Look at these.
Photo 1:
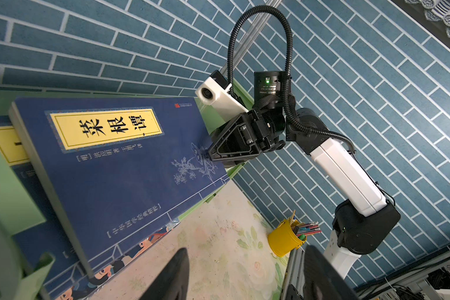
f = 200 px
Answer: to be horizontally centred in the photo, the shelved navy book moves right.
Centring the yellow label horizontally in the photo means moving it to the right.
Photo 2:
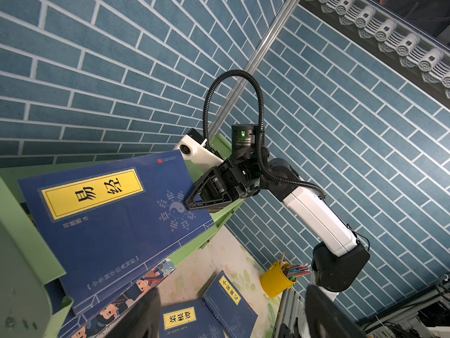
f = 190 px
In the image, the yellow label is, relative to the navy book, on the left.
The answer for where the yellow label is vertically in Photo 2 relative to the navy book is up.
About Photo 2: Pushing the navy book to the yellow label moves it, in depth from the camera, closer
